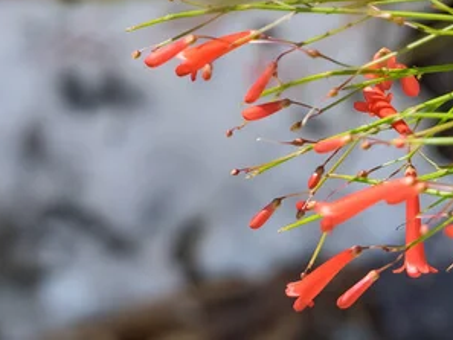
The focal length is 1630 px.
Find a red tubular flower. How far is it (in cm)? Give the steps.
Location: (365, 202)
Edge pixels: (321, 215), (424, 185)
Span in pixels = sqrt((424 - 321)^2 + (215 - 185)^2) = 107 px
Physical span ≈ 2.7 cm
Distance from the camera = focal length * physical span / span in pixels = 1630 * 2.7 / 107 = 41.1 cm
